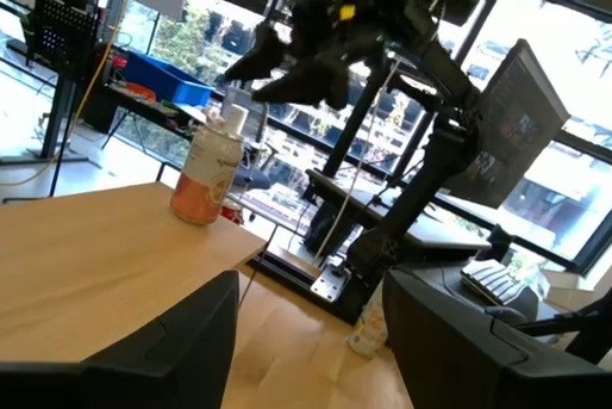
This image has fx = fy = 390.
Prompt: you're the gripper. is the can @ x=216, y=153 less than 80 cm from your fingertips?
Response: Yes

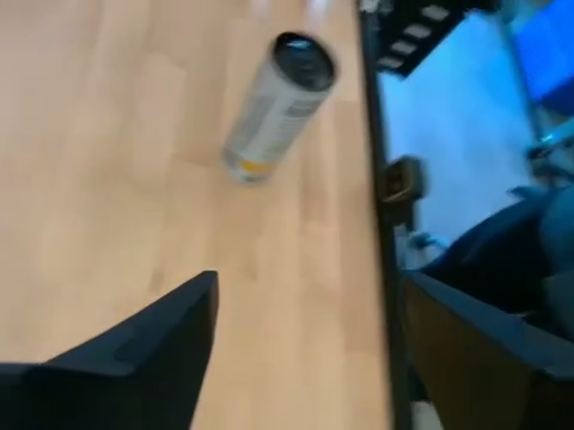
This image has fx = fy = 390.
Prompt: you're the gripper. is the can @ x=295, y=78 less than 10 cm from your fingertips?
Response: No

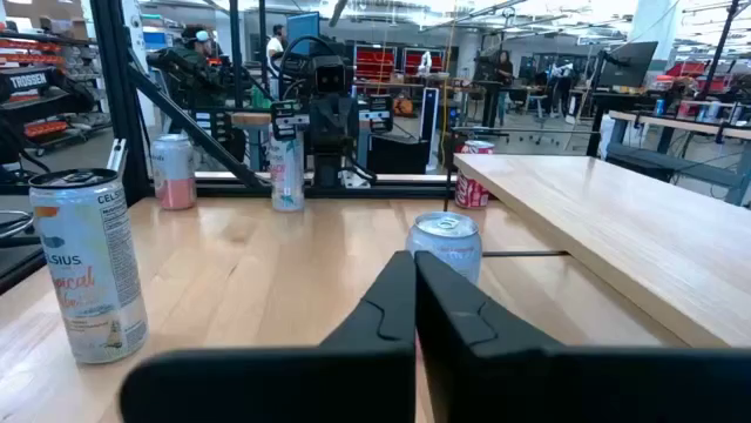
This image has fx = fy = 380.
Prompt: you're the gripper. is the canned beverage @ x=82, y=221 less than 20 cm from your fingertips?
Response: No

